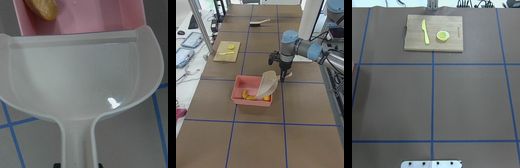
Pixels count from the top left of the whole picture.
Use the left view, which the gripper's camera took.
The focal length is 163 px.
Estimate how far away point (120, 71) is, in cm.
24.0
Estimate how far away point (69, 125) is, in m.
0.14
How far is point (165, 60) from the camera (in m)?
0.42
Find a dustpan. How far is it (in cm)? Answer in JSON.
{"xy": [73, 81], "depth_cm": 23.7}
